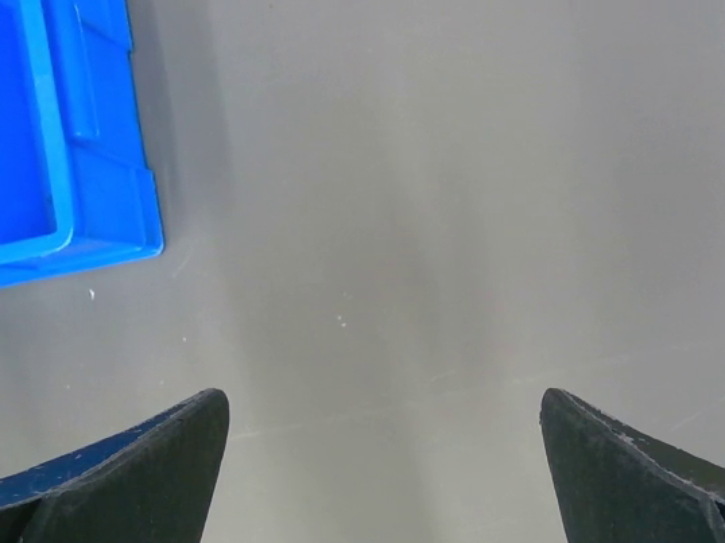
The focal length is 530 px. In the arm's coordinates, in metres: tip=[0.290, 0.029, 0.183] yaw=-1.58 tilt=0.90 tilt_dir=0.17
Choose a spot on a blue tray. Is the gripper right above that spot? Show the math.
Blue tray: at (59, 182)
Where the gripper would land: (449, 363)
Error right in the image ≈ -0.191 m
Error up in the image ≈ 0.094 m
Image right, in the arm's axes = (cos(yaw), sin(yaw)) = (cos(-1.58), sin(-1.58)) = (-0.009, -1.000)
Image up, in the arm's axes = (-sin(yaw), cos(yaw)) = (1.000, -0.009)
Move = error right × image right + error up × image up = -0.191 × (-0.009, -1.000) + 0.094 × (1.000, -0.009) = (0.096, 0.190) m
Target = tip + move = (0.290, 0.029) + (0.096, 0.190) = (0.386, 0.219) m
Distance to move = √(0.096² + 0.190²) = 0.213 m
Lined up (within 0.02 m)? 0.213 ≥ 0.02, so no
